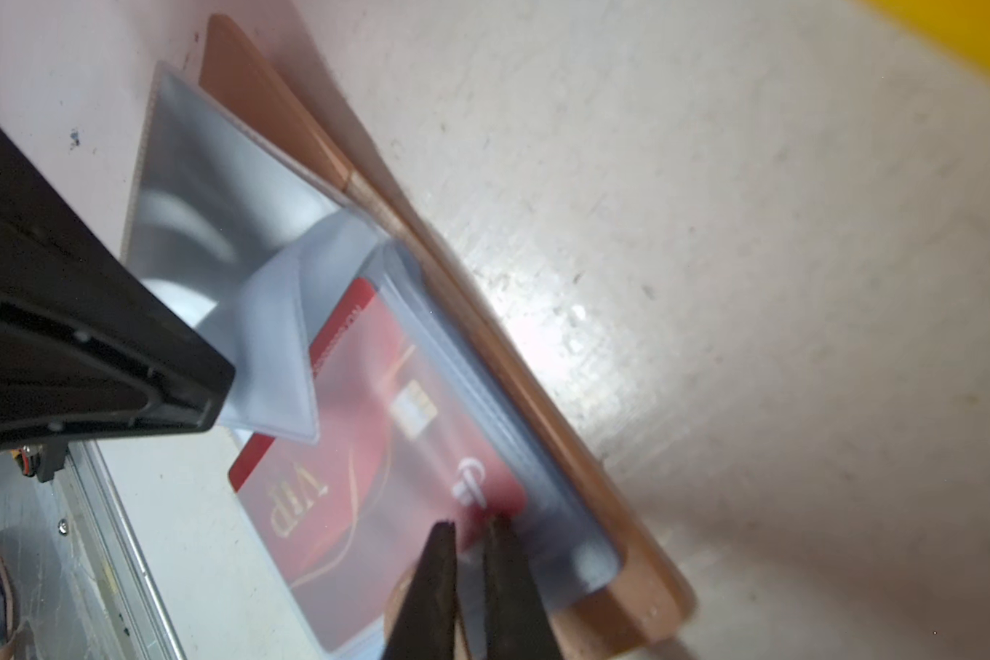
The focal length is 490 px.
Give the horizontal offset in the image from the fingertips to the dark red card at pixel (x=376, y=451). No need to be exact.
2 centimeters to the left
